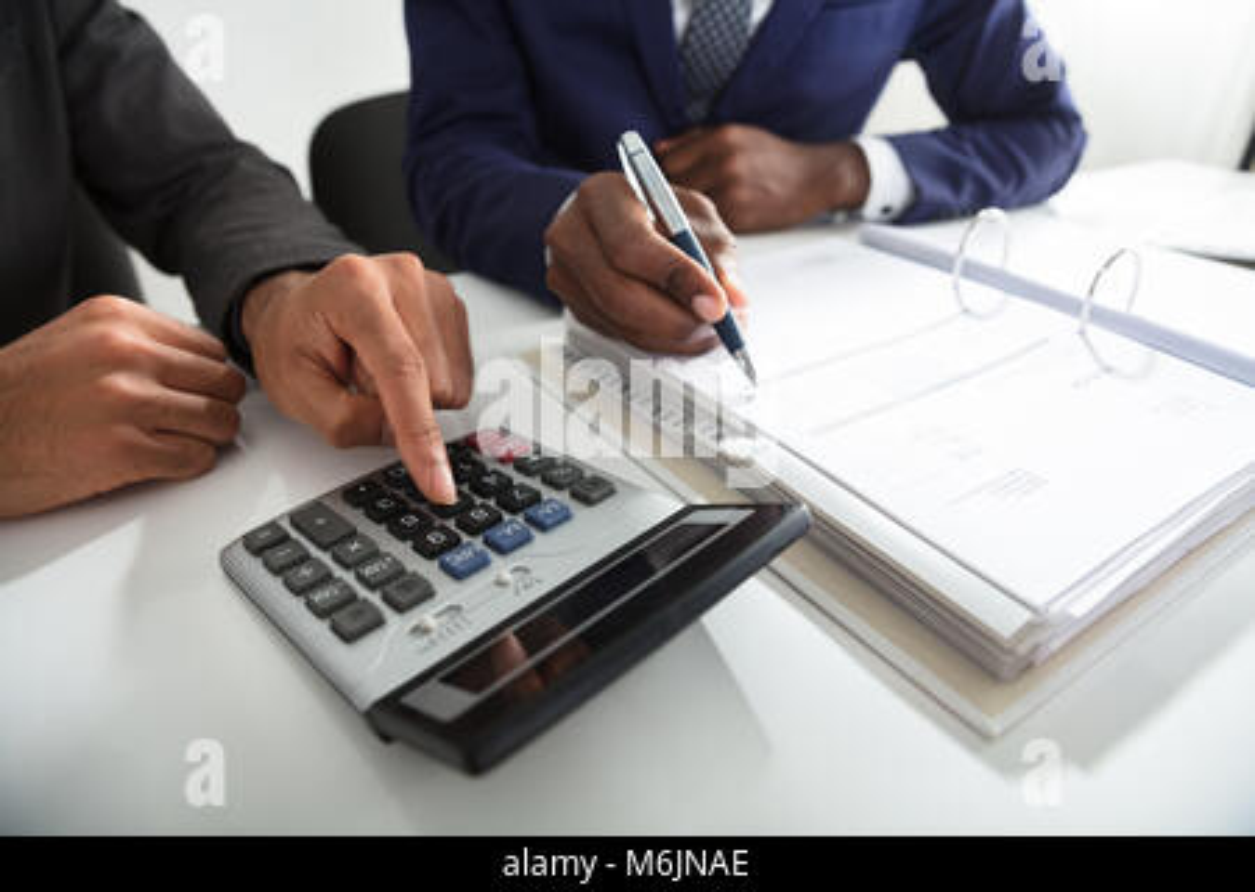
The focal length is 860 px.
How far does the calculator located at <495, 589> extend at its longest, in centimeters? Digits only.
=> 16.3
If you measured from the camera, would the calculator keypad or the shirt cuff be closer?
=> calculator keypad
